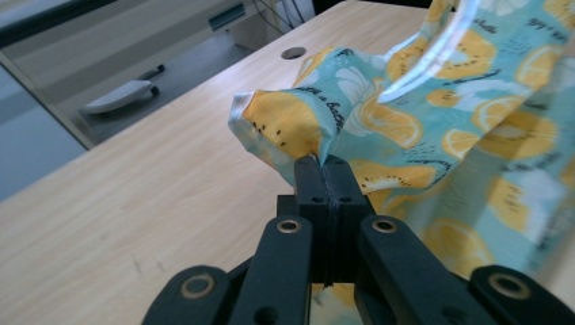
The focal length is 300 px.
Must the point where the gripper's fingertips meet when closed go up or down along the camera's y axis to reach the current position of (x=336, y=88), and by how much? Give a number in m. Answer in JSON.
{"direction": "up", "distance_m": 0.041}

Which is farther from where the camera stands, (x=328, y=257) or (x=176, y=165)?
(x=176, y=165)

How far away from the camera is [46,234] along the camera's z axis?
1.227 ft

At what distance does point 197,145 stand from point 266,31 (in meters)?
1.535

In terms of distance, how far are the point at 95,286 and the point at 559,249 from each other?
42.2 centimetres

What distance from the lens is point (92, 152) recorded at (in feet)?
1.592

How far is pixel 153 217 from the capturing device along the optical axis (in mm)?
352

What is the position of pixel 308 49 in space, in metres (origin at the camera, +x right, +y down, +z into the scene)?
(0.040, -0.218, 0.564)

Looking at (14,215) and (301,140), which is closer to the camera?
(301,140)

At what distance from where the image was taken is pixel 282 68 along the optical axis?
1.751 ft

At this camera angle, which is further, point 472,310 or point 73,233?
point 73,233

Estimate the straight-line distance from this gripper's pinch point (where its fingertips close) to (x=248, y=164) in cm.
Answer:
27.3

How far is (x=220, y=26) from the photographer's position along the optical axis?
151.9cm

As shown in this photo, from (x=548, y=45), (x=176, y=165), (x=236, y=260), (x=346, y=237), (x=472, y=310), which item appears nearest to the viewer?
(x=472, y=310)

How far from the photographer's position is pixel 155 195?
1.239 feet

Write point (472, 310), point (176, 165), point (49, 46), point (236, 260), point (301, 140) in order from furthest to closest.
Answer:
point (49, 46)
point (176, 165)
point (236, 260)
point (301, 140)
point (472, 310)

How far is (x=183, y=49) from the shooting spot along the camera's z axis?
1.451m

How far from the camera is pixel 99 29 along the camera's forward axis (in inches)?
46.70

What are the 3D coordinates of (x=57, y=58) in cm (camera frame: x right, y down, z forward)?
(-89.6, -40.5, 113.6)

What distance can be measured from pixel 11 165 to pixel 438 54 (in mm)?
1518

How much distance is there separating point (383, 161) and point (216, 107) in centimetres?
39.5

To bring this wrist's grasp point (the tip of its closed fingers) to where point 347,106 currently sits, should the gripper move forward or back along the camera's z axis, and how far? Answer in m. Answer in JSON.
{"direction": "forward", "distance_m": 0.021}

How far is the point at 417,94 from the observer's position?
166mm

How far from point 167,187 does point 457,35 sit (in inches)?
13.75

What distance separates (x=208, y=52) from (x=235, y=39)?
0.212 metres

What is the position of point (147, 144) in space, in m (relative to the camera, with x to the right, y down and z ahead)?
(-0.223, -0.030, 0.465)

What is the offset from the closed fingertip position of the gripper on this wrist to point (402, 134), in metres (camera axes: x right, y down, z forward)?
(0.050, -0.022, 0.041)
